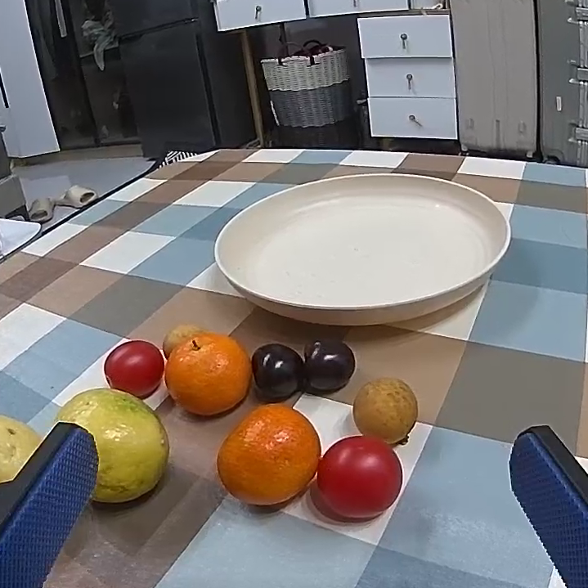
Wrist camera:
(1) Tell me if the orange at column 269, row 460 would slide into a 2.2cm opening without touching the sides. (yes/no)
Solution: no
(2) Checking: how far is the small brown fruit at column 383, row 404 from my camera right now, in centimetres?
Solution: Estimated at 21.2cm.
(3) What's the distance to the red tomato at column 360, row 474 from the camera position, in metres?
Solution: Maybe 0.181m.
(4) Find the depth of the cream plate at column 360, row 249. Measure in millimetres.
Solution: Looks like 385mm.
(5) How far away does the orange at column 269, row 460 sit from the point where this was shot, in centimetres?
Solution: About 18.7cm from the camera.
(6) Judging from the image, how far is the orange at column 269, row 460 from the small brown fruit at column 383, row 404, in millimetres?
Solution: Around 56mm, point to point.
